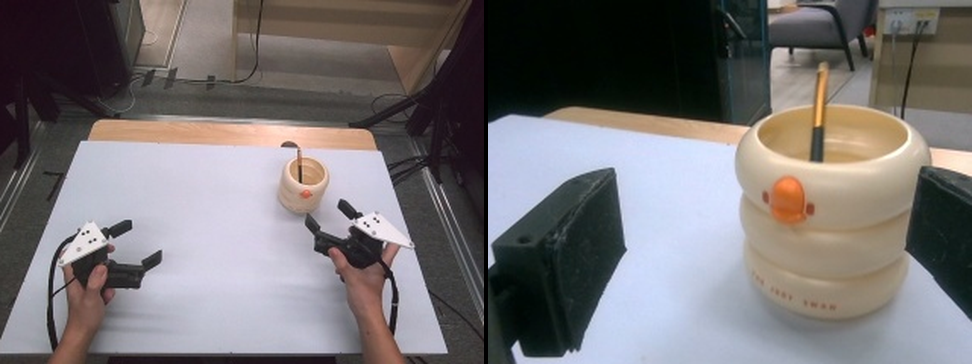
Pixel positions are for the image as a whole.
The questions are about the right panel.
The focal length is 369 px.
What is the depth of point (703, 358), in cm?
19.9
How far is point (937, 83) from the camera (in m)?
1.32
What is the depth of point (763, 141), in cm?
21.3
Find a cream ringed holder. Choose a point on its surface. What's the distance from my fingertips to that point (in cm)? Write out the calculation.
Where the fingertips would meet: at (768, 221), depth: about 11.2 cm
Cream ringed holder: at (830, 215), depth: about 16.5 cm
Forward = object depth - fingertip depth = 16.5 - 11.2 = 5.3 cm
Right of the fingertips: about 3.2 cm
Down from the fingertips: about 0.1 cm
Total distance = sqrt(forward^2 + right^2 + down^2) = sqrt(5.3^2 + 3.2^2 + 0.1^2) = 6.2 cm
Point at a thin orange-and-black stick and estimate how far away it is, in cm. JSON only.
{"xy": [818, 114], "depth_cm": 21.4}
